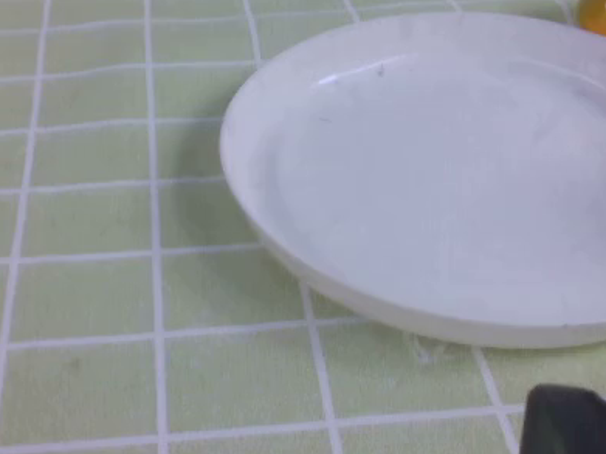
The camera sees pixel (276, 185) at a depth of 34 centimeters.
The depth at pixel (409, 33) is 40 centimeters.
From the viewpoint of this photo, pixel (426, 130) is 37 centimeters away.
As for pixel (341, 431) and pixel (394, 278), the farther away is pixel (394, 278).
Between pixel (523, 124) and pixel (205, 340), the object deeper in the scene is pixel (523, 124).
Measured in 3D, the distance from pixel (426, 130) to pixel (205, 340) is 14 centimeters.
Pixel (523, 124) and pixel (341, 431) are 17 centimeters apart.
